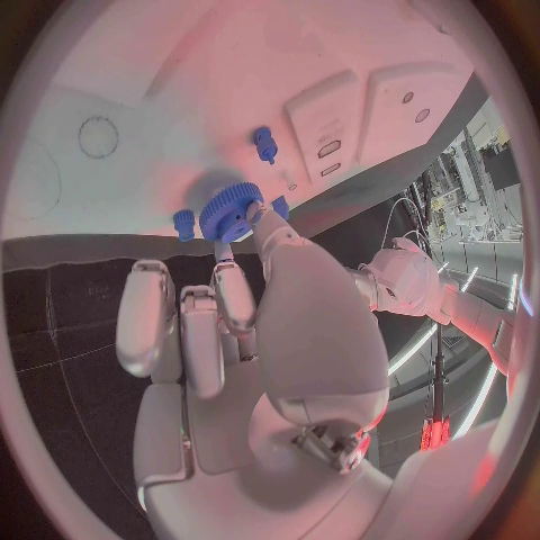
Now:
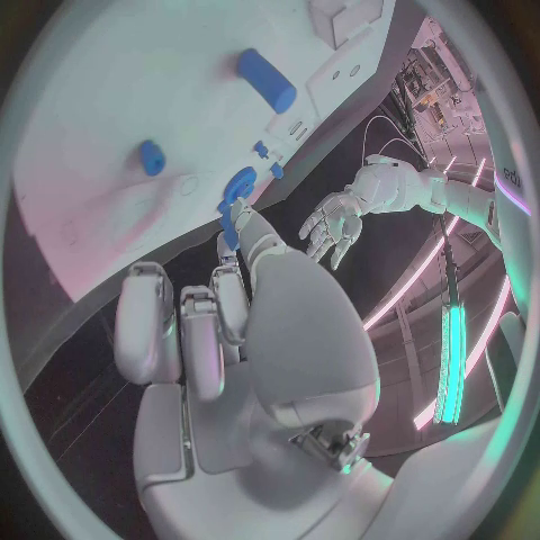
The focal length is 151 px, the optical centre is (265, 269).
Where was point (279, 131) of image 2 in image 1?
[305, 129]
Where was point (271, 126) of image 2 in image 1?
[296, 106]
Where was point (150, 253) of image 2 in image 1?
[56, 236]
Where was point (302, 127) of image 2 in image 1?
[335, 156]
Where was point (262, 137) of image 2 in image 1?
[272, 124]
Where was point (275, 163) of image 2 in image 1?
[281, 197]
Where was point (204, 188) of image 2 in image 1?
[140, 164]
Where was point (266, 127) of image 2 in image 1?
[285, 104]
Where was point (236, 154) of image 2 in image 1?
[215, 124]
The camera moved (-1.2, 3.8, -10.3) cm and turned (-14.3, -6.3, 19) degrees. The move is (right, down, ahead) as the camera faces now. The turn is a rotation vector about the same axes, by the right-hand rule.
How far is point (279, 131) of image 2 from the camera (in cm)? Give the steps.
Same point in image 1: (305, 129)
Lens distortion: too large to triangulate
Estimated depth ≈ 16.6 cm
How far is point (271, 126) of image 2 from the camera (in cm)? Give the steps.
Same point in image 1: (296, 106)
Lens distortion: too large to triangulate
Estimated depth ≈ 15.2 cm
